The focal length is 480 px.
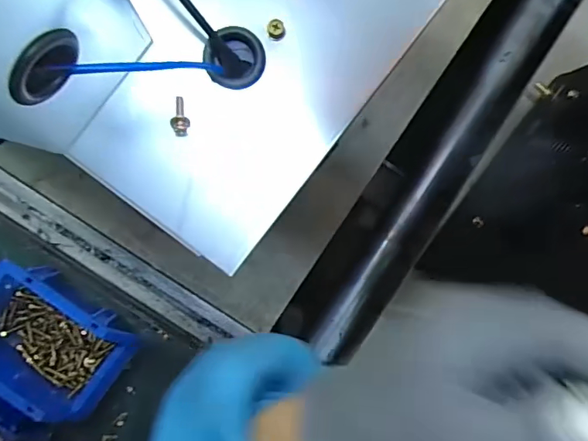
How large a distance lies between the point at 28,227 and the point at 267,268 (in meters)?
0.27

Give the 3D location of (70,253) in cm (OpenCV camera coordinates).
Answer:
(-25.6, 3.8, 55.0)

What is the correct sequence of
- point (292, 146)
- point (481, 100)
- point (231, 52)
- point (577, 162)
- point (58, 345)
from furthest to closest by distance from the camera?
point (481, 100) > point (58, 345) > point (577, 162) > point (292, 146) > point (231, 52)

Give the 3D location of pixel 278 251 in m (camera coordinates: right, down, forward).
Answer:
(-0.019, 0.037, 0.569)

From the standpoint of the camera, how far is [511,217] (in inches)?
17.97

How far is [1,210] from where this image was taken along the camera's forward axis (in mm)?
538

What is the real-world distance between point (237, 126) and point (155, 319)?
31.7 centimetres

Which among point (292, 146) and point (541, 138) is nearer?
point (292, 146)

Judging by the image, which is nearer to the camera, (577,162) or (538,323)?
(538,323)

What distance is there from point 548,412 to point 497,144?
481 mm

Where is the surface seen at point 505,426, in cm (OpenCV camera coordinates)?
(7.9, 7.7, 17.8)

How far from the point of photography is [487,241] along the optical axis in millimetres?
472

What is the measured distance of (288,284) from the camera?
0.57 metres

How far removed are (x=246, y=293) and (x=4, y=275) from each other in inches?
9.80

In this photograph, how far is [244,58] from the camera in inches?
9.34

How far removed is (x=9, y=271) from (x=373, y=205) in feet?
1.77

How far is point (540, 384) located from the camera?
7.02 inches

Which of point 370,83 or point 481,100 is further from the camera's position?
point 481,100

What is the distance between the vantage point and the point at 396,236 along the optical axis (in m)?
0.60

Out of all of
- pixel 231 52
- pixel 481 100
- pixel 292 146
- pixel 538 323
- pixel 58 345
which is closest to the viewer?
pixel 538 323

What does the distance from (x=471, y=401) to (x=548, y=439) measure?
0.092ft

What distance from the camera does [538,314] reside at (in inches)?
7.36

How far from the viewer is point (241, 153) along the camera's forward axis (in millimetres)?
319
